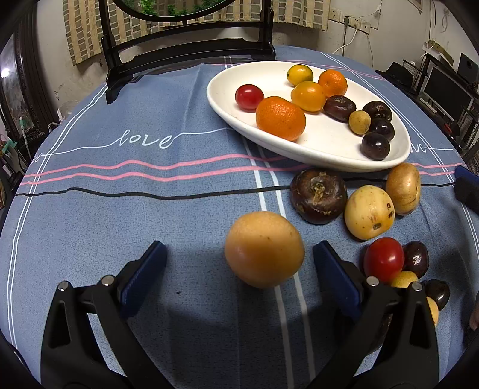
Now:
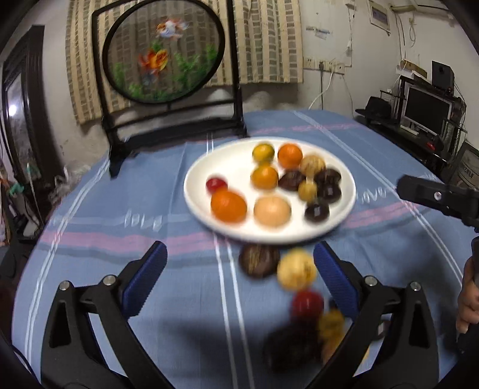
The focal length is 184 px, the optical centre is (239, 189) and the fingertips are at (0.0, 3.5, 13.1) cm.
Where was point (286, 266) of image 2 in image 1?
[362, 201]
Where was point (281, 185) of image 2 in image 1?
[327, 111]
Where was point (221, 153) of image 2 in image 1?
[250, 68]
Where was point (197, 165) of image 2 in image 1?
[222, 75]
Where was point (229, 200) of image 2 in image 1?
[282, 106]
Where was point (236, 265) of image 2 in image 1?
[284, 199]
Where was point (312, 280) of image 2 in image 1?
[390, 226]
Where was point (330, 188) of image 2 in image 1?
[383, 124]
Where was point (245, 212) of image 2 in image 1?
[304, 125]
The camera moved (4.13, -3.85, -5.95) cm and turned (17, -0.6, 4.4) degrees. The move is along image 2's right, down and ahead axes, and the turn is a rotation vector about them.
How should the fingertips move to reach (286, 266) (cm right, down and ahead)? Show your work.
Same point in image 1: (362, 201)
Lens distortion: too large to triangulate
Depth ~ 15.1 cm
Right of the camera ~ 4.2 cm
Down from the camera ~ 6.8 cm
From the fingertips = (right, down, depth) - fingertips = (4.2, 6.8, 15.1) - (0.0, 3.5, 13.1) = (4.2, 3.3, 2.0) cm
Between the fingers? no
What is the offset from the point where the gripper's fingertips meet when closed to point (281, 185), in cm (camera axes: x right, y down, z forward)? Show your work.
Same point in image 1: (327, 111)
Lens distortion: too large to triangulate
Depth ~ 26.8 cm
Right of the camera = (x - centre x) * depth / focal length = (281 - 239) * 26.8 / 184 = 6.1 cm
Down from the camera = (y - centre y) * depth / focal length = (185 - 189) * 26.8 / 184 = -0.6 cm
From the fingertips = (right, down, depth) - fingertips = (6.1, -0.6, 26.8) - (0.0, 3.5, 13.1) = (6.1, -4.1, 13.7) cm
Between the fingers? no
